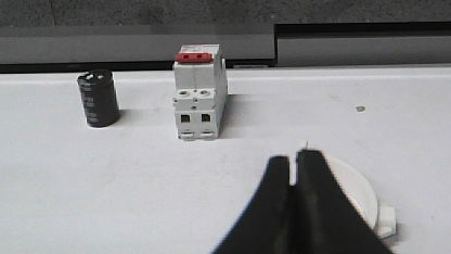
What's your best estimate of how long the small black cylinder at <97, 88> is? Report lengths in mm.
around 53 mm

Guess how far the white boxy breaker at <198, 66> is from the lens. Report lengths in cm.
Roughly 45.9 cm.

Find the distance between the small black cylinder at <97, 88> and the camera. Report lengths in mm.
About 482 mm.

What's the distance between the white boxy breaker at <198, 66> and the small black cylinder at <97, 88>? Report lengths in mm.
Close to 100 mm.

